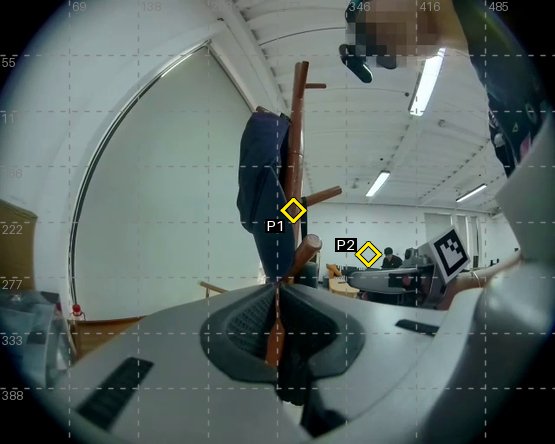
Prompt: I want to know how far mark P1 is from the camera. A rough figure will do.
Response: 20 cm.

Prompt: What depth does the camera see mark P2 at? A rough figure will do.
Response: 354 cm.

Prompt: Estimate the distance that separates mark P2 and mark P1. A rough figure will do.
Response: 449 cm.

